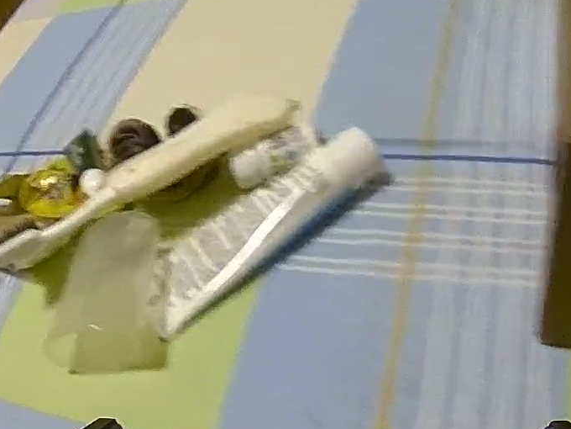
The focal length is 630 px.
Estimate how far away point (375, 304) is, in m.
0.282
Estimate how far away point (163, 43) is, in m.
0.435
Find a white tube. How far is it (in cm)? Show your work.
Location: (219, 252)
Edge pixels: (167, 294), (371, 140)
Size in the image = sqrt((371 - 167)**2 + (294 - 140)**2) = 256 px
Physical size ~ 12.5 cm
Depth = focal length * physical size / size in the image = 630 * 12.5 / 256 = 30.8 cm
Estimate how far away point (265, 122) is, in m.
0.315
